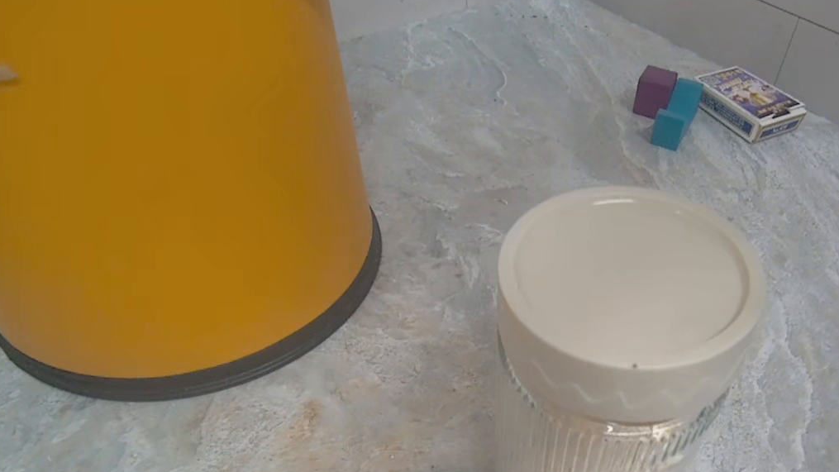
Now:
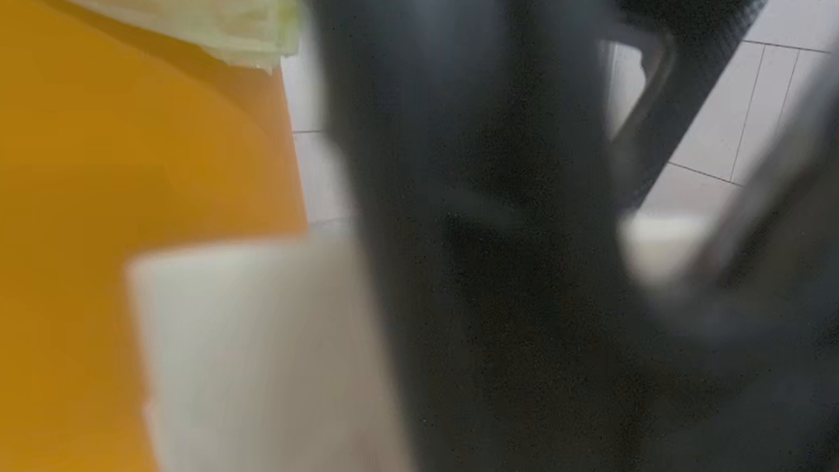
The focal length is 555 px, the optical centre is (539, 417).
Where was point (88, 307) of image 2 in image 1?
[221, 196]
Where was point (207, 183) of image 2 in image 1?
[290, 78]
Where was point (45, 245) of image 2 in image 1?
[191, 150]
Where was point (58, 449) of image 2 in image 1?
[208, 307]
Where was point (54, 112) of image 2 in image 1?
[191, 39]
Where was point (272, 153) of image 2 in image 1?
[326, 35]
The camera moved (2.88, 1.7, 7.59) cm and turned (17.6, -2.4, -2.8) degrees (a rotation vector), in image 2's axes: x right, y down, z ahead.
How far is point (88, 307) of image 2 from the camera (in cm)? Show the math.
In image 1: (221, 196)
Lens distortion: small, but non-square pixels can throw off triangulation
Depth ≈ 19.0 cm
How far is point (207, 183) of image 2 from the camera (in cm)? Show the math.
In image 1: (290, 78)
Lens distortion: small, but non-square pixels can throw off triangulation
Depth ≈ 20.5 cm
